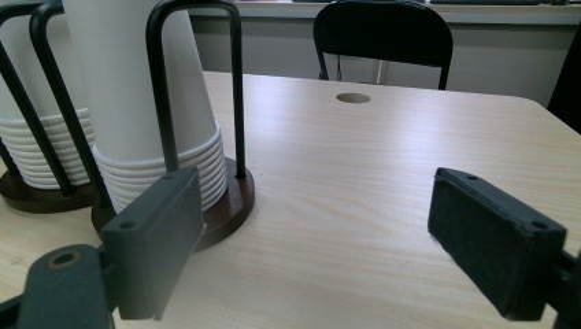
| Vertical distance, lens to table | 13.4 cm |
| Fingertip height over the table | 7.1 cm |
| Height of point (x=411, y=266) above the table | 0.0 cm |
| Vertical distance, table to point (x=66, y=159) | 3.4 cm |
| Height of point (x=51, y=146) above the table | 4.7 cm |
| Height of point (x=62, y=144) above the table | 4.6 cm |
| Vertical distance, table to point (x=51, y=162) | 3.7 cm |
